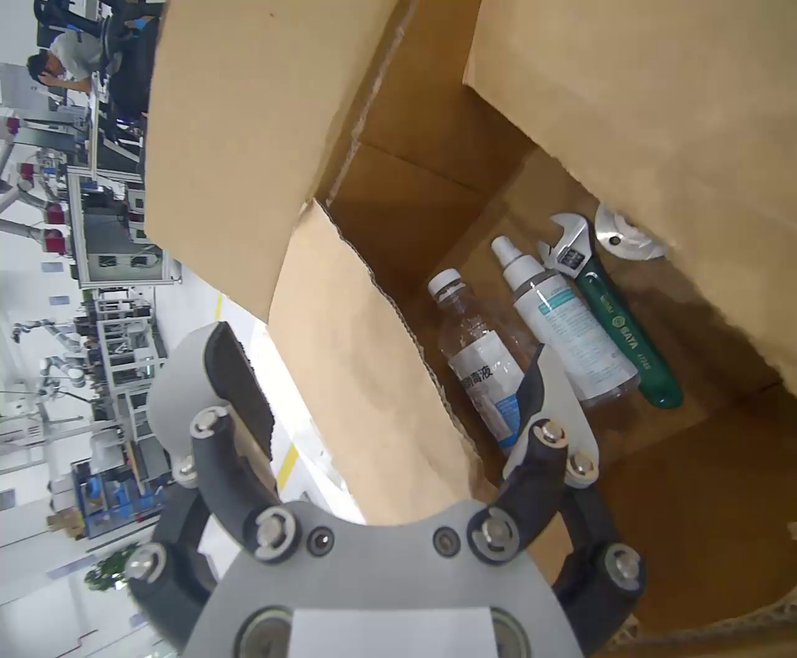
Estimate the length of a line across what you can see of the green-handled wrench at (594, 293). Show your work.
Physical span ≈ 15.5 cm
Edge pixels: (551, 217), (657, 406)
Span in pixels = √((657 - 551)² + (406 - 217)²) = 217 px
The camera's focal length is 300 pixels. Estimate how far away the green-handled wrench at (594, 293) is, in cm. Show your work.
Distance from the camera = focal length × physical span / span in pixels = 300 × 15.5 / 217 = 21.4 cm
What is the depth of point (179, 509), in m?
0.073
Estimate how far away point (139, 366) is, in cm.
381.6
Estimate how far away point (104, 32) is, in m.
1.766
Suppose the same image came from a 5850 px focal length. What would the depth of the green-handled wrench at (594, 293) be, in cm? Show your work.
Distance from the camera = focal length × physical span / span in pixels = 5850 × 15.5 / 217 = 417.9 cm
